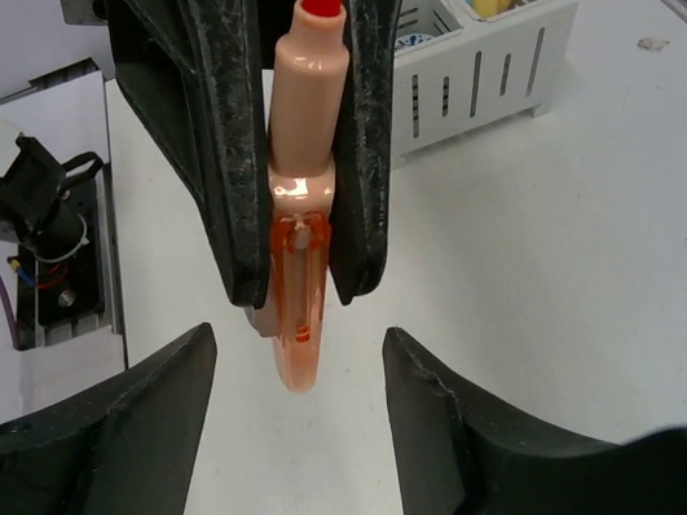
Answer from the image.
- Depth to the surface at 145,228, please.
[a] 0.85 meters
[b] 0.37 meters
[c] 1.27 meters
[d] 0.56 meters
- d
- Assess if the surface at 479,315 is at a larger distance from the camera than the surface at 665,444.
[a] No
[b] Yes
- b
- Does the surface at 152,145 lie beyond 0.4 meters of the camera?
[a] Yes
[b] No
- a
